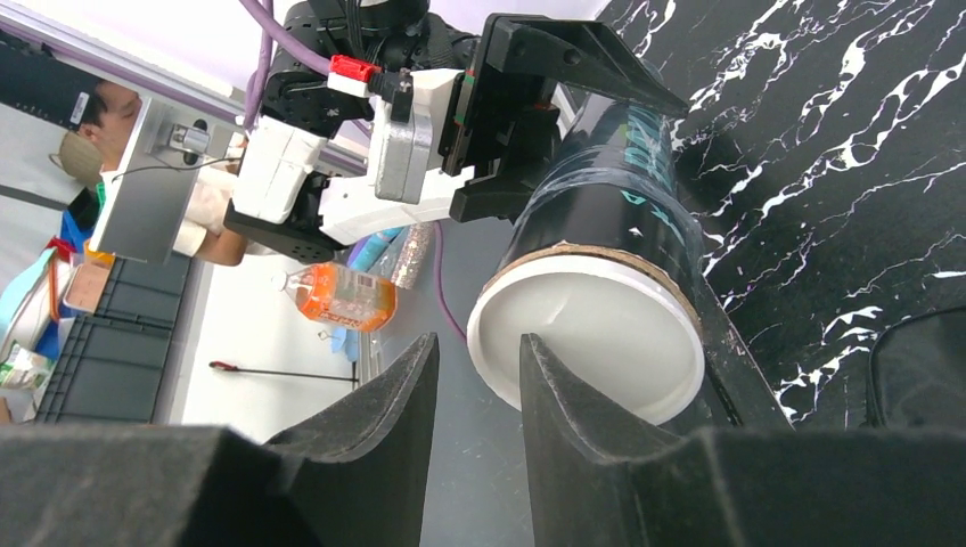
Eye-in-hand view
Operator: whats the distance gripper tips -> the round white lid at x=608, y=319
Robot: Approximately 4.0 cm
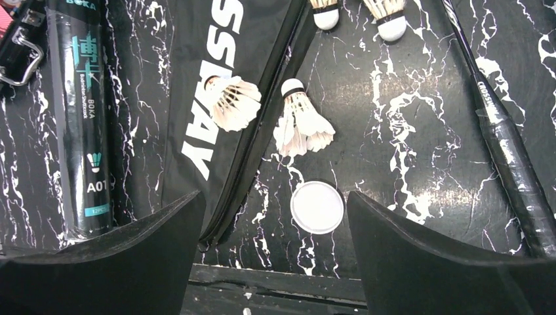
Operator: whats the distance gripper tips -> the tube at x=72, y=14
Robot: Approximately 44.1 cm
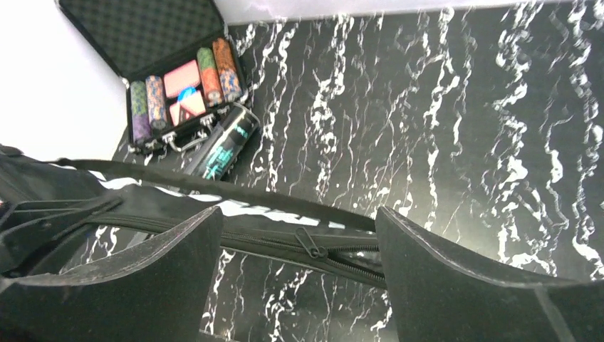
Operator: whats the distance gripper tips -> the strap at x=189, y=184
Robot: Approximately 20.5 cm
